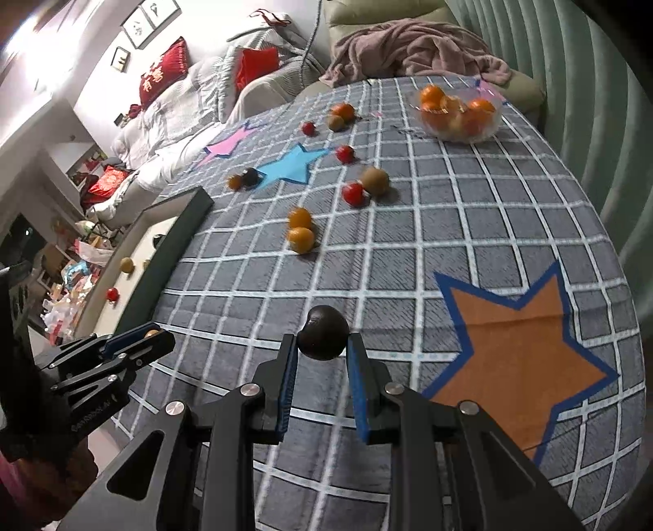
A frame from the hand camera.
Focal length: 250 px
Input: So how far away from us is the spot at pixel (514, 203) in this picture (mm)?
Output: It's roughly 165 mm from the lens.
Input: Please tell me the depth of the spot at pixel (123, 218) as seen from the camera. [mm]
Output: The camera is 1864 mm from the spot at pixel (123, 218).
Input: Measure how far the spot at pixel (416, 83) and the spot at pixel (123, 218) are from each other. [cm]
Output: approx 262.4 cm
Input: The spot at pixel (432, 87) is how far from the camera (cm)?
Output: Looks like 23.4 cm.
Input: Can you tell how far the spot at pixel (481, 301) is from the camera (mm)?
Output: About 137 mm.
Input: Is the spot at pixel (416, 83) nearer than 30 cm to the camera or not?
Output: no
